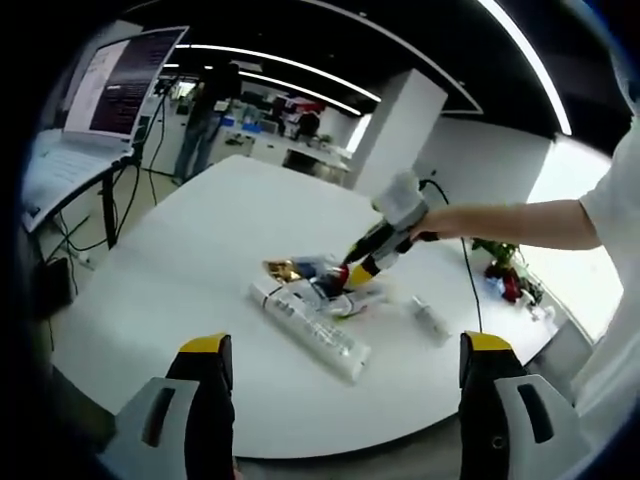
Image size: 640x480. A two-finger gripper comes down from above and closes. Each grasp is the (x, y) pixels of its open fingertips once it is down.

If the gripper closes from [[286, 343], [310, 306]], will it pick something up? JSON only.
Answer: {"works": true}

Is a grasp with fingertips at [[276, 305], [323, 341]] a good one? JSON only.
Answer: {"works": false, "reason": "too_narrow"}

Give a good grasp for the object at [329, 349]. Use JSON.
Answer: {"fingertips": [[282, 339], [321, 312]]}

